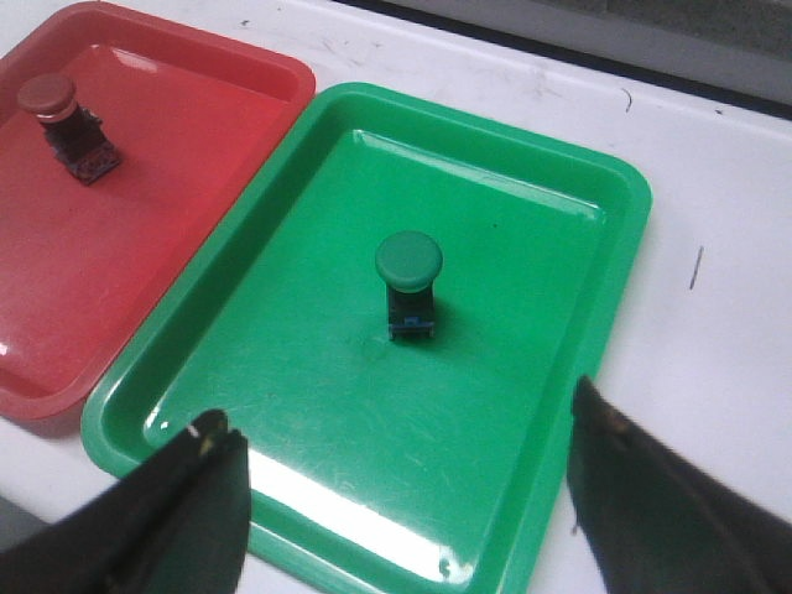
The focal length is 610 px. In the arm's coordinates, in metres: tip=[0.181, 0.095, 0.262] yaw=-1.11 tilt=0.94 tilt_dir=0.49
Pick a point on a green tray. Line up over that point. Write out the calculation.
Green tray: pixel (408, 458)
Spot straight below the gripper: below the picture
Gap right in the picture ≈ -0.009 m
Gap up in the picture ≈ 0.072 m
Picture right, in the arm's axes = (cos(yaw), sin(yaw)) = (cos(-1.11), sin(-1.11)) = (0.445, -0.896)
Picture up, in the arm's axes = (-sin(yaw), cos(yaw)) = (0.896, 0.445)
Move = gap right × picture right + gap up × picture up = -0.009 × (0.445, -0.896) + 0.072 × (0.896, 0.445) = (0.061, 0.040) m
New position = tip + move = (0.181, 0.095) + (0.061, 0.040) = (0.242, 0.135) m
Length of the move = √(0.061² + 0.040²) = 0.073 m
Already lined up (within 0.02 m)? 0.073 ≥ 0.02, so no
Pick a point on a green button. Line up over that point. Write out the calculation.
Green button: pixel (408, 259)
Spot straight below the gripper: below the picture
Gap right in the picture ≈ -0.003 m
Gap up in the picture ≈ 0.158 m
Picture right, in the arm's axes = (cos(yaw), sin(yaw)) = (cos(-1.11), sin(-1.11)) = (0.445, -0.896)
Picture up, in the arm's axes = (-sin(yaw), cos(yaw)) = (0.896, 0.445)
Move = gap right × picture right + gap up × picture up = -0.003 × (0.445, -0.896) + 0.158 × (0.896, 0.445) = (0.140, 0.073) m
New position = tip + move = (0.181, 0.095) + (0.140, 0.073) = (0.321, 0.168) m
Length of the move = √(0.140² + 0.073²) = 0.158 m
Already lined up (within 0.02 m)? 0.158 ≥ 0.02, so no
